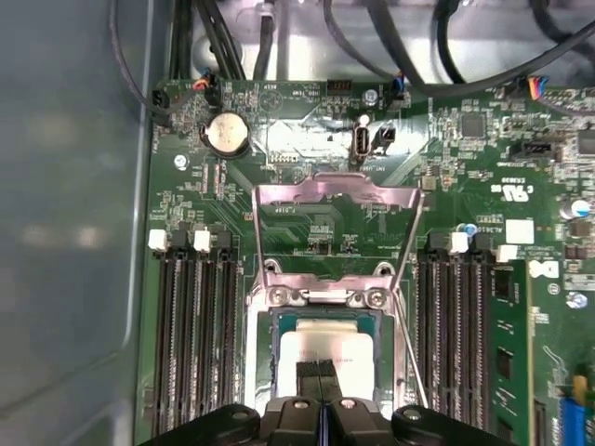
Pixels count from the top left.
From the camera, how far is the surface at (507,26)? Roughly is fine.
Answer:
0.20 metres
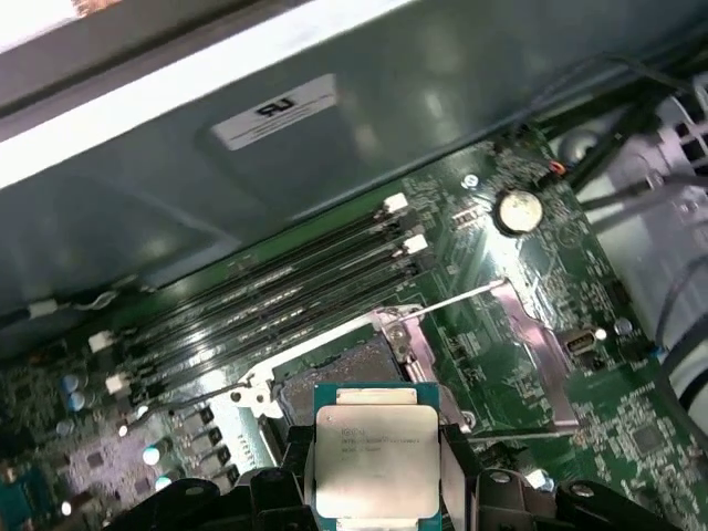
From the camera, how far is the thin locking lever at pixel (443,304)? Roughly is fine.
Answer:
0.21 metres
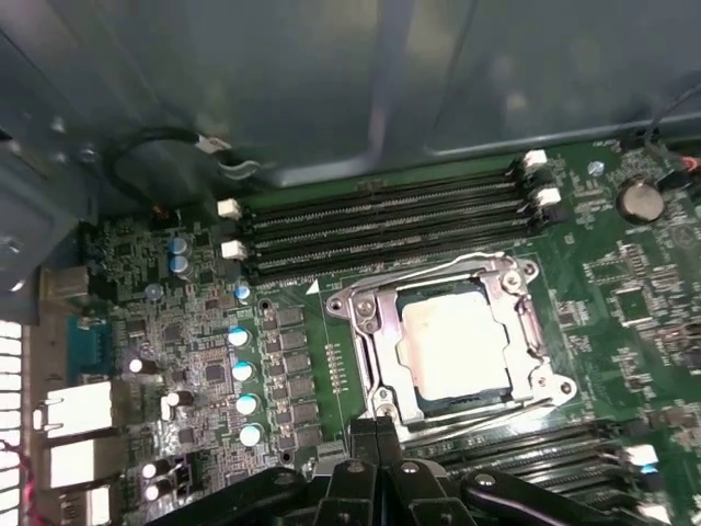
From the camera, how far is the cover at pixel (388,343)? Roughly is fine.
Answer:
0.19 metres
